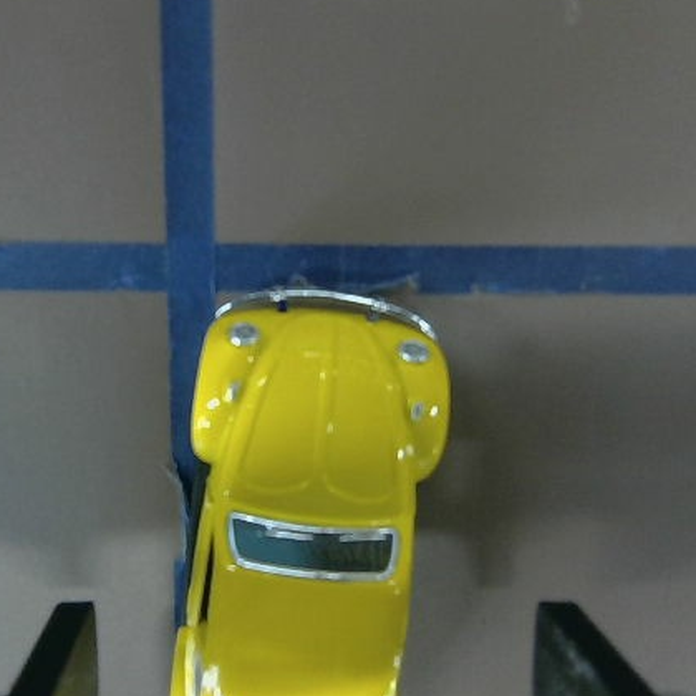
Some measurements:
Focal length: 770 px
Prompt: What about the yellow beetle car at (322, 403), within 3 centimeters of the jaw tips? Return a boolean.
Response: false

